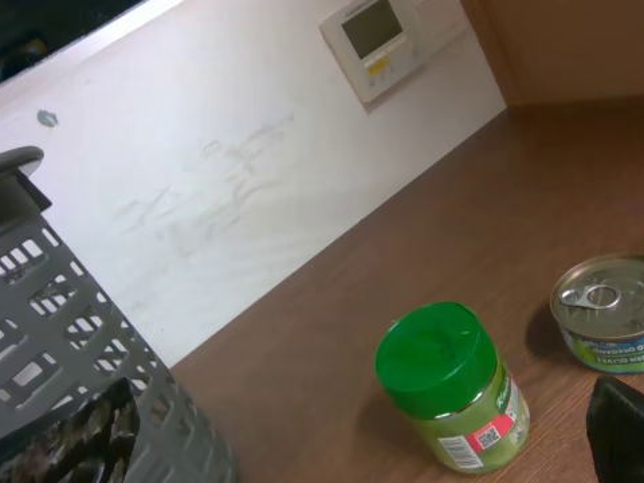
[INFO] the jar @ column 456, row 383 sideways correction: Right by 4.6 cm
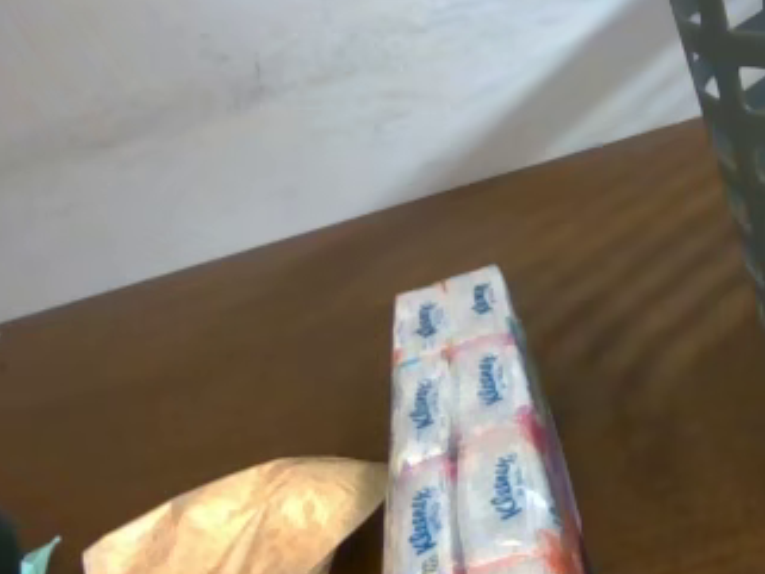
[INFO] the bag @ column 225, row 572 sideways correction: Left by 8.6 cm
